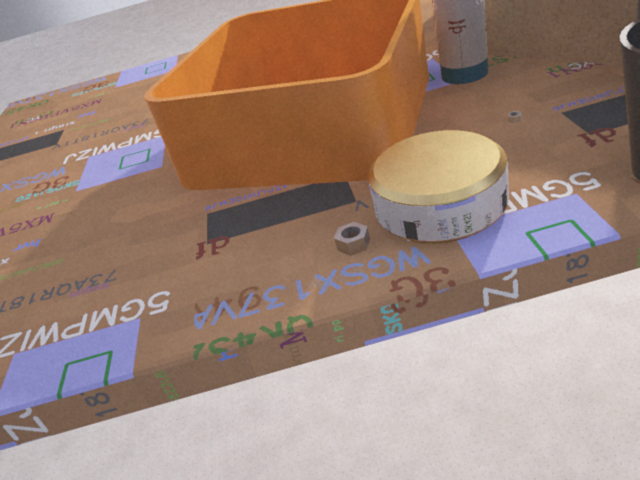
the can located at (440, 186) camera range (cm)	33.9
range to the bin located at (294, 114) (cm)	41.3
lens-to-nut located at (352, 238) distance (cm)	36.1
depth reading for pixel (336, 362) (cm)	112.8
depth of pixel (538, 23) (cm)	51.6
